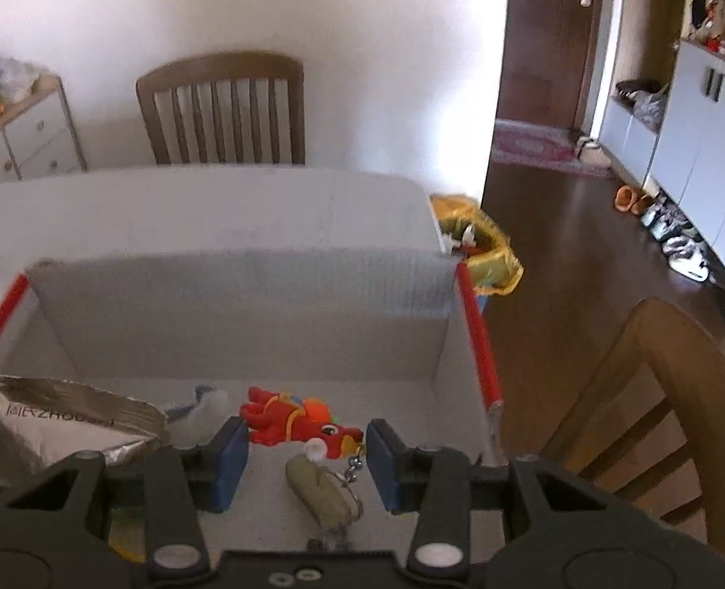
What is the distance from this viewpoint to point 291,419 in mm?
135

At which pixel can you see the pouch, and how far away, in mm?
[39, 425], 124 mm

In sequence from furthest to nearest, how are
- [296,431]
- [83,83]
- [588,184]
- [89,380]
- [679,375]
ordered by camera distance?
[588,184] → [83,83] → [679,375] → [89,380] → [296,431]

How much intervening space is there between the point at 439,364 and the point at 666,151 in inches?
88.94

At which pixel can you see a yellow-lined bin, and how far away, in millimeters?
[480, 241], 1256 millimeters

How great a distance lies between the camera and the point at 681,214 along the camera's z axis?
176.2 centimetres

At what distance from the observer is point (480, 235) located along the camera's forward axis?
49.42 inches

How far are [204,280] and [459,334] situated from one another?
0.145 metres

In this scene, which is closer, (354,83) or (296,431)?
(296,431)

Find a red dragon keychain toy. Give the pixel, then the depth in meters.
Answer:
(290,419), 0.135 meters

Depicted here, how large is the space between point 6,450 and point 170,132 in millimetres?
1172

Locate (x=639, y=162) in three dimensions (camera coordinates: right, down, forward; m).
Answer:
(1.564, -0.753, 2.056)

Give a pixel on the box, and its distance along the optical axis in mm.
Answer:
[260, 306], 257 mm

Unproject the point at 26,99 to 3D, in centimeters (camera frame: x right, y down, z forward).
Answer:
(-94.3, -59.5, 92.0)

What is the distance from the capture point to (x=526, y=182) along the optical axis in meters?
2.126

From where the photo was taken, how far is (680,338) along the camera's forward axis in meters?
0.333

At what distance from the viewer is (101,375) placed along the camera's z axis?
290mm

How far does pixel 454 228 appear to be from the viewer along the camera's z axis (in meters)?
1.283

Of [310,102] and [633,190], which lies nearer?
[310,102]

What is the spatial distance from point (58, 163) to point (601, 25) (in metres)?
2.899

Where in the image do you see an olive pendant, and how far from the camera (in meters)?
(319, 494), 0.221 meters

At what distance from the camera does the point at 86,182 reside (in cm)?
52.9
